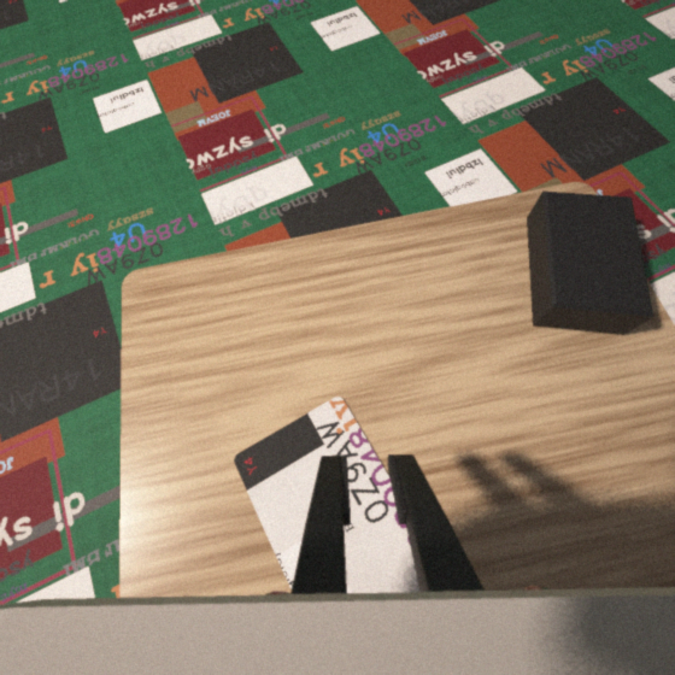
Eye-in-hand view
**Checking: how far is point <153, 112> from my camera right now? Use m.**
0.257 m

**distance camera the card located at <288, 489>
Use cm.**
16.2 cm

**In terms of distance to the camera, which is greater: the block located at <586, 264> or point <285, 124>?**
point <285, 124>

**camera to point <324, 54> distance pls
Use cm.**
27.1 cm

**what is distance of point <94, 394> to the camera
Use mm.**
185 mm

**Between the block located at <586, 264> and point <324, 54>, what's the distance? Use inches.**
8.8 in

